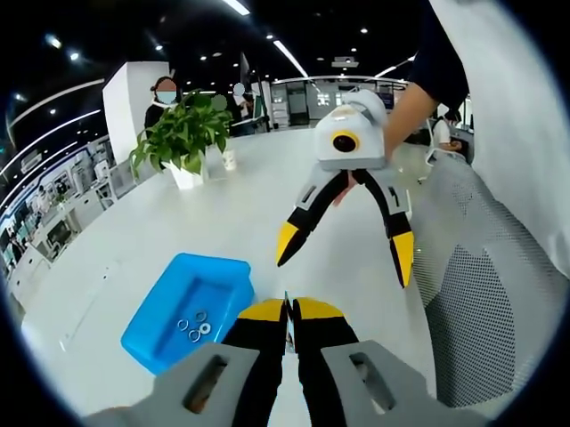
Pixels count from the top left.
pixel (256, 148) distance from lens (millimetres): 1048
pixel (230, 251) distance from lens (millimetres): 313
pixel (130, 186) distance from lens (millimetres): 1797
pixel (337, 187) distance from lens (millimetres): 218
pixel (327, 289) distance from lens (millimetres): 227
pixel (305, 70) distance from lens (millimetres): 4457
